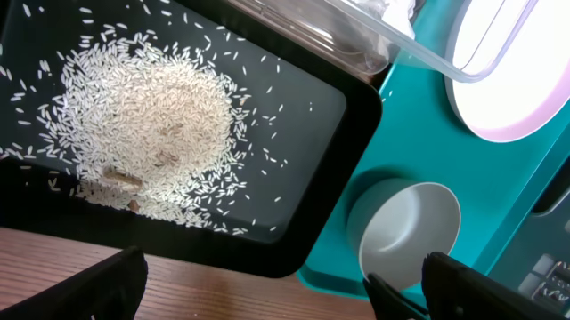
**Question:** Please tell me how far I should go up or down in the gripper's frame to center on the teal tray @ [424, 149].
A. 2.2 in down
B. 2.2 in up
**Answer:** A

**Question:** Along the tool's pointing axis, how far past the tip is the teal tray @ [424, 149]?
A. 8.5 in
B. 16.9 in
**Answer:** A

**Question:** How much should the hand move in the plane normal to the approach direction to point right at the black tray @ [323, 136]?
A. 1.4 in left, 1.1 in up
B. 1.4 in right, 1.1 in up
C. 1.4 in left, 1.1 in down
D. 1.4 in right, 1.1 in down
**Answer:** D

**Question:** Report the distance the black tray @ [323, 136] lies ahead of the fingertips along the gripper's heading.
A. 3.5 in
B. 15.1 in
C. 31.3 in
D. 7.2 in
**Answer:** D

